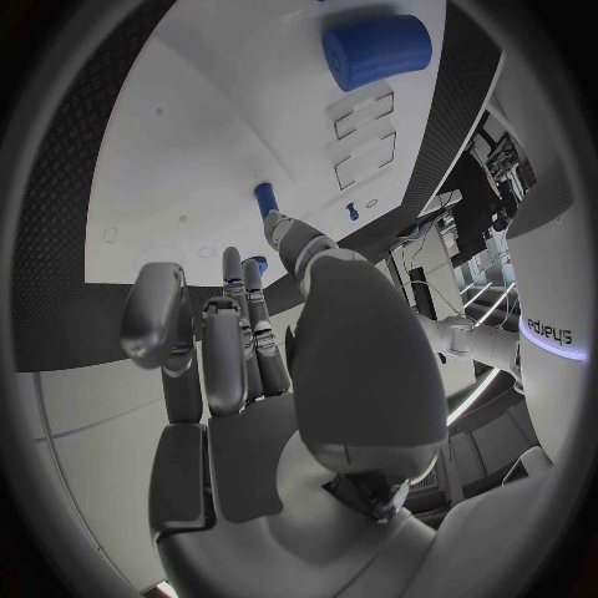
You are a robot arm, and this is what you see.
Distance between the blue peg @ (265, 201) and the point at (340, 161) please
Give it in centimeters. Roughly 8.3 centimeters in a straight line.
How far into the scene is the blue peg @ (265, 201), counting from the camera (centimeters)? Looks like 13.4 centimeters.
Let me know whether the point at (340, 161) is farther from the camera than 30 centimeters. no
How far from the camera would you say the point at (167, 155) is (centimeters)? About 7.7 centimeters from the camera.
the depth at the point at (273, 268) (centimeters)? Its depth is about 35.8 centimeters.
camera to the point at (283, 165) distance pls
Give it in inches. About 5.4 inches.
